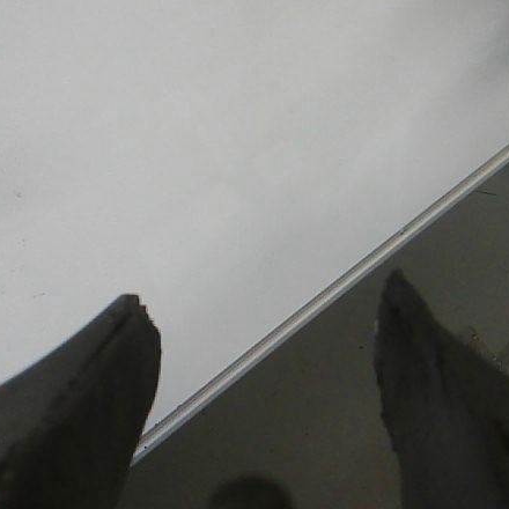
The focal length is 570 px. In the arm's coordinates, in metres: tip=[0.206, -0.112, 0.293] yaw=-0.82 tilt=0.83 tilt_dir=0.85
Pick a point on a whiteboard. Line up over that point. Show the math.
Whiteboard: pixel (183, 104)
Spot straight below the gripper: (306, 483)
Gap right in the picture ~ -0.069 m
Gap up in the picture ~ 0.201 m
Picture right, in the arm's axes = (cos(yaw), sin(yaw)) = (cos(-0.82), sin(-0.82)) = (0.682, -0.731)
Picture up, in the arm's axes = (-sin(yaw), cos(yaw)) = (0.731, 0.682)
Move = gap right * picture right + gap up * picture up = -0.069 * (0.682, -0.731) + 0.201 * (0.731, 0.682) = (0.100, 0.188) m
Goal = tip + move = (0.206, -0.112) + (0.100, 0.188) = (0.306, 0.076) m
Distance to move = sqrt(0.100**2 + 0.188**2) = 0.213 m
Lined up to begin with (within 0.02 m)? 0.213 >= 0.02, so no
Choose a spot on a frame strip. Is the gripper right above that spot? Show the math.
Frame strip: pixel (405, 237)
Spot straight below the gripper: (306, 483)
Gap right in the picture ~ 0.092 m
Gap up in the picture ~ 0.175 m
Picture right, in the arm's axes = (cos(yaw), sin(yaw)) = (cos(-0.82), sin(-0.82)) = (0.682, -0.731)
Picture up, in the arm's axes = (-sin(yaw), cos(yaw)) = (0.731, 0.682)
Move = gap right * picture right + gap up * picture up = 0.092 * (0.682, -0.731) + 0.175 * (0.731, 0.682) = (0.191, 0.052) m
Goal = tip + move = (0.206, -0.112) + (0.191, 0.052) = (0.397, -0.060) m
Distance to move = sqrt(0.191**2 + 0.052**2) = 0.198 m
Lined up (within 0.02 m)? 0.198 >= 0.02, so no
